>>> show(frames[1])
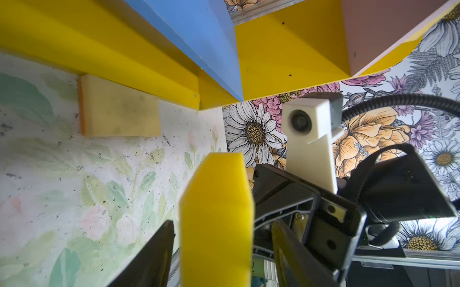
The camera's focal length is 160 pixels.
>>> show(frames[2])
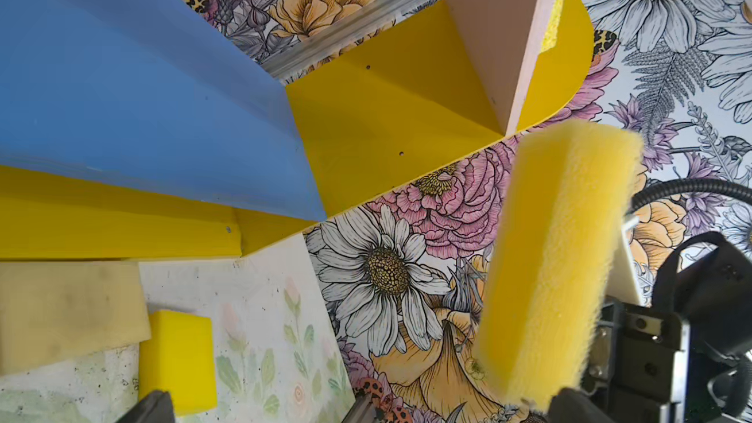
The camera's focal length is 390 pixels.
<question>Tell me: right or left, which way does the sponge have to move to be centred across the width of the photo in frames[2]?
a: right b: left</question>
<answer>b: left</answer>
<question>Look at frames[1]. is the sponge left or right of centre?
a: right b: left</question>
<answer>b: left</answer>
